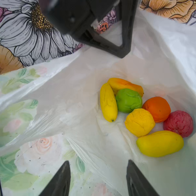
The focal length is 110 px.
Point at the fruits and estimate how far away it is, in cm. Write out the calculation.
Position in the image: (160, 143)
Edge pixels: (139, 150), (182, 137)
Span in the image = sqrt((182 - 139)^2 + (150 - 137)^2) = 45 px
Physical span ≈ 11.0 cm
Depth = focal length * physical span / span in the image = 110 * 11.0 / 45 = 26.9 cm
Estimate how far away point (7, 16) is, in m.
0.341
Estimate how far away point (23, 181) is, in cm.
23.3
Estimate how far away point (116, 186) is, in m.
0.244
